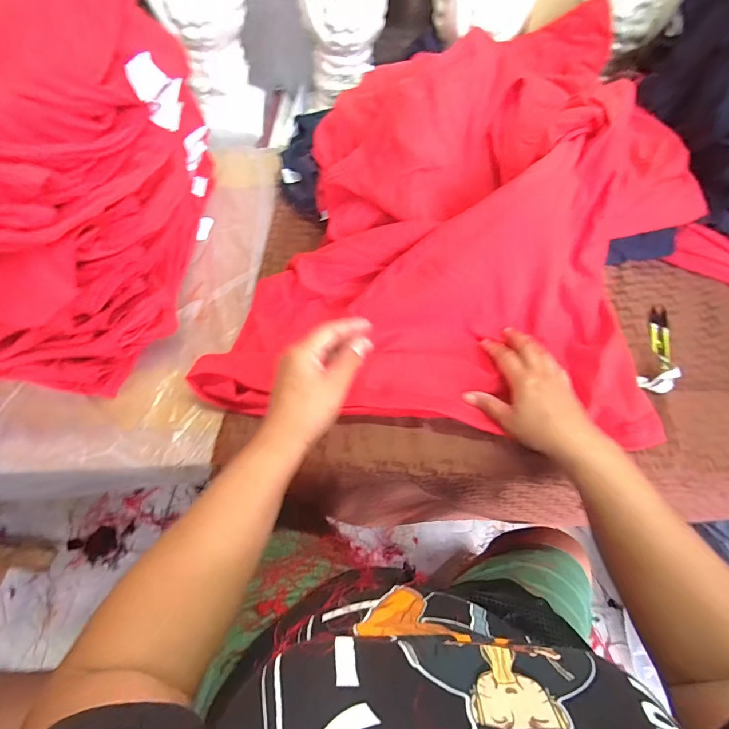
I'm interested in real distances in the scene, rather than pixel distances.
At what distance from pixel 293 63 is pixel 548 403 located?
0.895 m

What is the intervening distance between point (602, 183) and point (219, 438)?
476 mm

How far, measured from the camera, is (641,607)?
0.300 meters

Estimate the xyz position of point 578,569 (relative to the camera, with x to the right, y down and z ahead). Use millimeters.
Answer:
(304, 290, 540)

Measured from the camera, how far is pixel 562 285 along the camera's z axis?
46.0 cm

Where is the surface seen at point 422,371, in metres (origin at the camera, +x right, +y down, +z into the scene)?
(0.064, 0.008, 0.434)

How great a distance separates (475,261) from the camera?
415 millimetres

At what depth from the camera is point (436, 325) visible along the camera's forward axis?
0.445 meters

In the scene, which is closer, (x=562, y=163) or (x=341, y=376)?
(x=341, y=376)

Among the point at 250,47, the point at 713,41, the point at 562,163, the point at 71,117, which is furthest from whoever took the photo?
the point at 250,47

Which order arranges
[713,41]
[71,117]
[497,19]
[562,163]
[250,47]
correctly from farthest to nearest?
[250,47] > [497,19] > [713,41] > [562,163] > [71,117]

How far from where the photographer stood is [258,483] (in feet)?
0.956

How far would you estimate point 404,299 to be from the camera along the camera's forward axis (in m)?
0.427

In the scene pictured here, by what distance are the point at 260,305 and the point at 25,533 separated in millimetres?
961

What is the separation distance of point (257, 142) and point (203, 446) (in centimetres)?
53.4

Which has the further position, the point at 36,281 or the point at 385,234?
the point at 385,234

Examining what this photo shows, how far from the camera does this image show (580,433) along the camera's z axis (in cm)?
34.7

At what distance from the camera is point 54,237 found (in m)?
0.292

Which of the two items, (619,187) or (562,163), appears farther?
(619,187)

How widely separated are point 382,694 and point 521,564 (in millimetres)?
427

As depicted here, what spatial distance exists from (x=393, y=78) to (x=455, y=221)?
0.720 ft

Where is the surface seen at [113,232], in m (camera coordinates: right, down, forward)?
(-0.218, -0.114, 0.347)

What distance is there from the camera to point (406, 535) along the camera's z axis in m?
0.978
